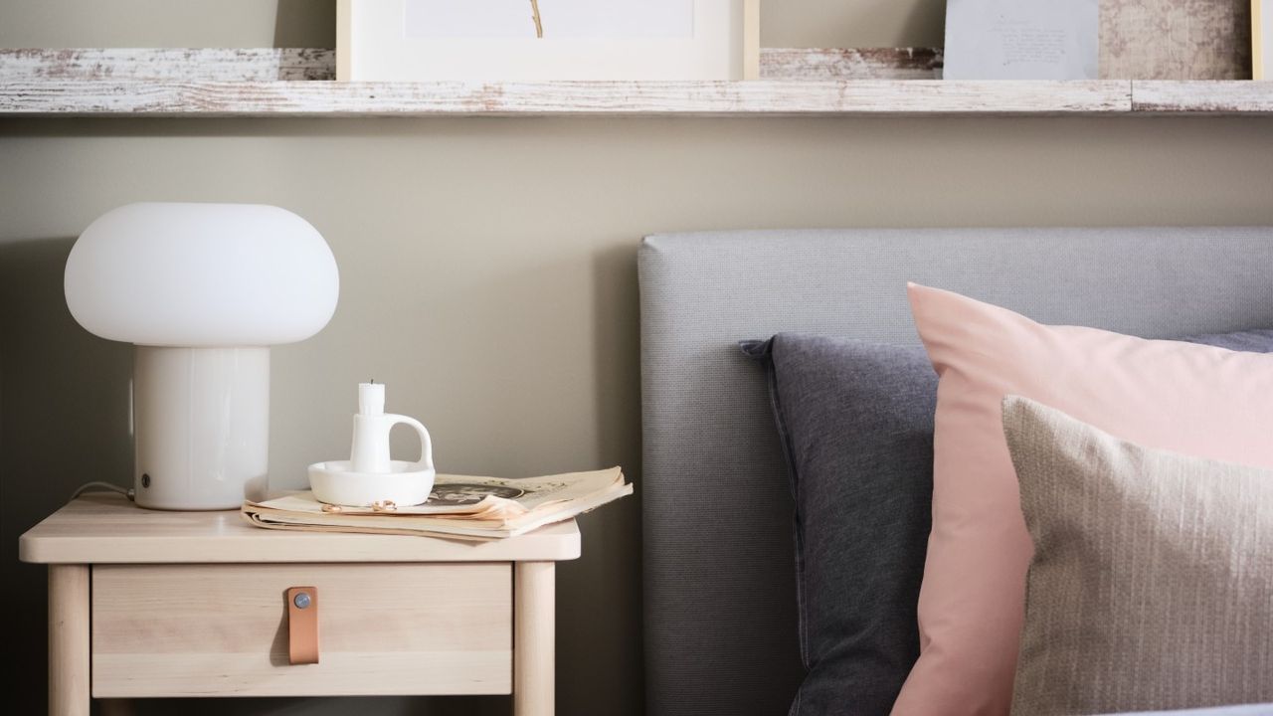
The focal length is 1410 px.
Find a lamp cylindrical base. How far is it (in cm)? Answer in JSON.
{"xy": [200, 426], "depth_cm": 128.5}
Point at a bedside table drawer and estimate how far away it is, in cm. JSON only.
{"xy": [253, 630], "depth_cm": 120.3}
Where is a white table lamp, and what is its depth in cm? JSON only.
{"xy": [200, 333], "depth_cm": 125.1}
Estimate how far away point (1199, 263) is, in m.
1.435
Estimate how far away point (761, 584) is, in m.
1.427
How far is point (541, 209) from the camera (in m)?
1.499
